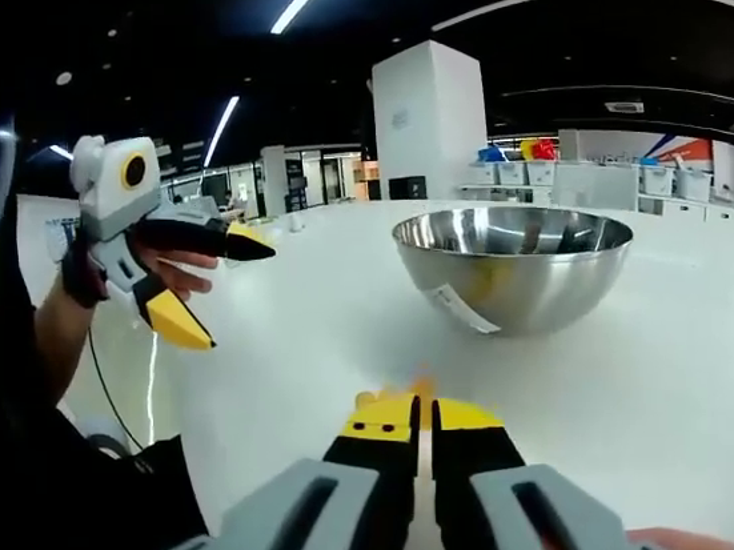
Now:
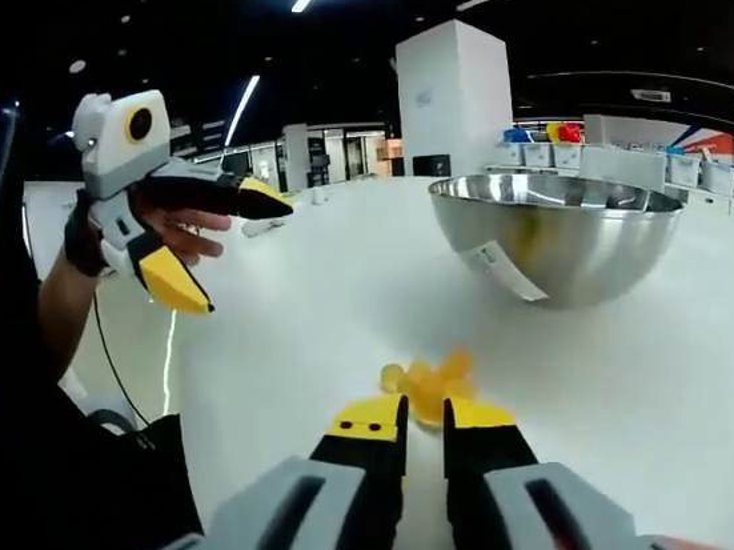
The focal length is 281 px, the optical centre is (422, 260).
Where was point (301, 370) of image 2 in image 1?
[289, 395]
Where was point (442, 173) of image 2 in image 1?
[418, 196]
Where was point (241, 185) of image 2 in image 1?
[228, 230]
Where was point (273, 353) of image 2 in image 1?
[263, 381]
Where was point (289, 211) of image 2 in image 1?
[272, 252]
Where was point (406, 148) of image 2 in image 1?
[382, 170]
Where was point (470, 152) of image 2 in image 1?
[446, 173]
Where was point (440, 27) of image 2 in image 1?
[415, 48]
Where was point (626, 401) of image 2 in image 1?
[574, 415]
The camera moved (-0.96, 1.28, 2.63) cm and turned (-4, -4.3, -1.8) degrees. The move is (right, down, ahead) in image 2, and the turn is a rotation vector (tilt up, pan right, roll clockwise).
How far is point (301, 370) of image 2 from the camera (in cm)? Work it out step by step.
Same point in image 1: (289, 395)
Lens distortion: too large to triangulate
Depth by eye ≈ 15.2 cm
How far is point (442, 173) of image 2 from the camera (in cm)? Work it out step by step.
Same point in image 1: (418, 196)
Lens distortion: small
With the camera's turn undone = (418, 196) rotated by (4, 4.3, 1.8) degrees = (442, 175)
Parallax in y = 175 - 173 = 2 px, too small to triangulate
Depth by eye ≈ 280.5 cm
